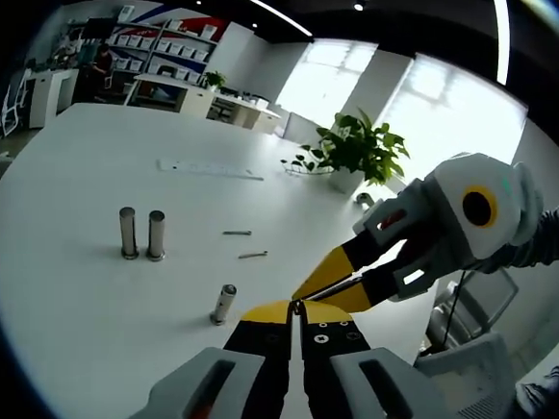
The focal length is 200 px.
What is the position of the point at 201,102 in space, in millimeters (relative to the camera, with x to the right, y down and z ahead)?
(-1096, -1478, 2401)

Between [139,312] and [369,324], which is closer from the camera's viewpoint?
[139,312]

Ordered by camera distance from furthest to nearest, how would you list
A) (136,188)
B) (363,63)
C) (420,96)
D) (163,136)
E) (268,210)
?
1. (363,63)
2. (420,96)
3. (163,136)
4. (268,210)
5. (136,188)

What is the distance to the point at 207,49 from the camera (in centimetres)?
359.8

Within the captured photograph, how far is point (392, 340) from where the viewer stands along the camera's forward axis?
0.840ft

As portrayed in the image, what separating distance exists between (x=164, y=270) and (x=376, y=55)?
352.1cm

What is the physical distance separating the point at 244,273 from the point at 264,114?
3.29m

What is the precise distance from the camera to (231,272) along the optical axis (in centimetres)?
26.7

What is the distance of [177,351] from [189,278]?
0.10 metres

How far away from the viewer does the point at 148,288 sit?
18.5 cm

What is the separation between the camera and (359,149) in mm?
736

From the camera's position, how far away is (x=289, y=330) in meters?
0.08

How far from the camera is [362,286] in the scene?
12.0 cm

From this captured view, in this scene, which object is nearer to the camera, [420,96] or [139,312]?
[139,312]

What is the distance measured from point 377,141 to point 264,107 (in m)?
3.31

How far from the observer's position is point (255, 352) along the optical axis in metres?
0.06

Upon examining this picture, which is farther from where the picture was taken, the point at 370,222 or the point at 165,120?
the point at 165,120

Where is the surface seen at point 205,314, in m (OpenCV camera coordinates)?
(-0.085, 0.117, 0.197)

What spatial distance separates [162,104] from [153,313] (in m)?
5.03

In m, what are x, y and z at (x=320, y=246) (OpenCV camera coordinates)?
(0.087, 0.078, 0.420)

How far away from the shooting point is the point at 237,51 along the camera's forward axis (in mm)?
3985

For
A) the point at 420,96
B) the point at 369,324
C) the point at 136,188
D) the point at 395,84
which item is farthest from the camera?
the point at 395,84

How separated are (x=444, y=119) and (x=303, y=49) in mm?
3376
